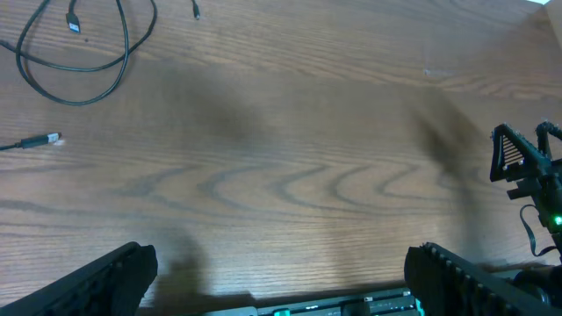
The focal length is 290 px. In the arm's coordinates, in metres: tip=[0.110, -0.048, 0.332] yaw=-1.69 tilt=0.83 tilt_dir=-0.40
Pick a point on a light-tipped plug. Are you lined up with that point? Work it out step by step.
Light-tipped plug: at (44, 141)
Spot straight below the gripper: (212, 255)
Gap right in the image ≈ -0.237 m
Gap up in the image ≈ 0.144 m
Image right, in the arm's axes = (cos(yaw), sin(yaw)) = (cos(-1.69), sin(-1.69)) = (-0.119, -0.993)
Image up, in the arm's axes = (-sin(yaw), cos(yaw)) = (0.993, -0.119)
Move = gap right · image right + gap up · image up = -0.237 · (-0.119, -0.993) + 0.144 · (0.993, -0.119) = (0.171, 0.218) m
Goal = tip + move = (0.110, -0.048) + (0.171, 0.218) = (0.281, 0.170) m
Distance to move = √(0.171² + 0.218²) = 0.277 m
Lined up (within 0.02 m)? 0.277 ≥ 0.02, so no
